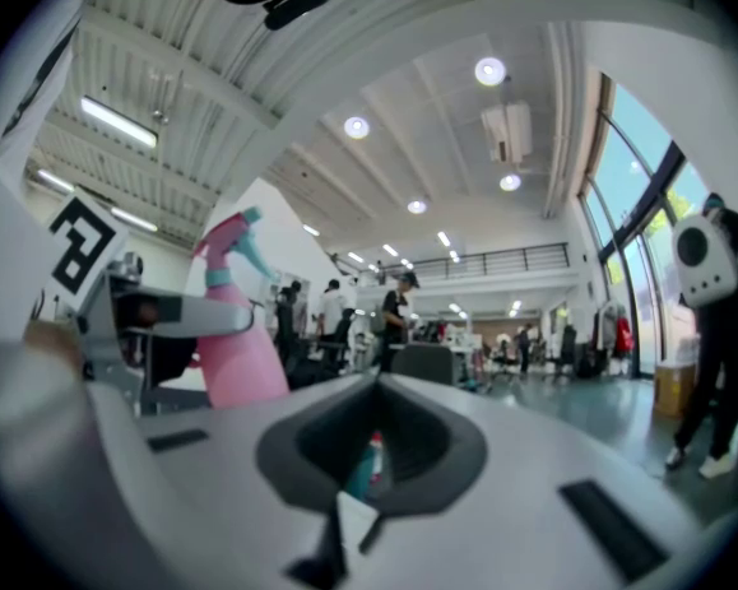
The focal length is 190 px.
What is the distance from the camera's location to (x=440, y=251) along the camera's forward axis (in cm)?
643.6

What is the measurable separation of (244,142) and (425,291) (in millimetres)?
5720

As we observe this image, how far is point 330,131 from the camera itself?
431.8 centimetres

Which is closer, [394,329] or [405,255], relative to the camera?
[394,329]

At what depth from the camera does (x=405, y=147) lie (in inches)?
175.30

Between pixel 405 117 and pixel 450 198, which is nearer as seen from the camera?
pixel 405 117

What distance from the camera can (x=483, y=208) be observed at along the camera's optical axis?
529.5 cm

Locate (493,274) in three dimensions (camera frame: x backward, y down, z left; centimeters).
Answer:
(-494.1, -56.1, -364.4)

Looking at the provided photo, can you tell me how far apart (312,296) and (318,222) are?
4.689 metres

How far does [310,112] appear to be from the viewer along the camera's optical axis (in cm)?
107.9

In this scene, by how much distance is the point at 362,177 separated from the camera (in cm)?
595.3

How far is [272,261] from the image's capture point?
3543 millimetres

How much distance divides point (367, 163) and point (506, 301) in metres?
6.320

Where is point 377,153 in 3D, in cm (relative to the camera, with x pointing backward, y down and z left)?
(-497.5, -430.9, -23.3)

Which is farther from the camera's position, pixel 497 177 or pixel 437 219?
pixel 437 219

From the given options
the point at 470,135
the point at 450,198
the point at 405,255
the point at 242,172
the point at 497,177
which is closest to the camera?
the point at 242,172

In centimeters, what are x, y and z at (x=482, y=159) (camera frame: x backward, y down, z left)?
(-418.6, -383.3, -321.6)

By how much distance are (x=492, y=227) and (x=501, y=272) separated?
4.801 ft

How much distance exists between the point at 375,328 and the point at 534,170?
5673mm

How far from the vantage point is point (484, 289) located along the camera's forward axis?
494.0cm

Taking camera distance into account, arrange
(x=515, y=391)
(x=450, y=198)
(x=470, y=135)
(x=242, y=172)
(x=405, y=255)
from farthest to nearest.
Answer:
(x=405, y=255) → (x=450, y=198) → (x=470, y=135) → (x=515, y=391) → (x=242, y=172)

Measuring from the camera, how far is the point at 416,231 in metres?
6.598

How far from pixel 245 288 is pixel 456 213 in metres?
6.442
